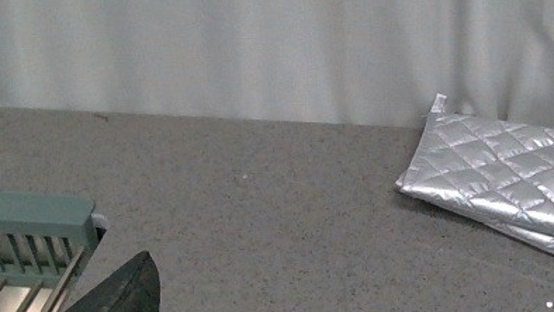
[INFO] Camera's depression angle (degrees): 33°
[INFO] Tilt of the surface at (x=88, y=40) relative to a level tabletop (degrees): 90°
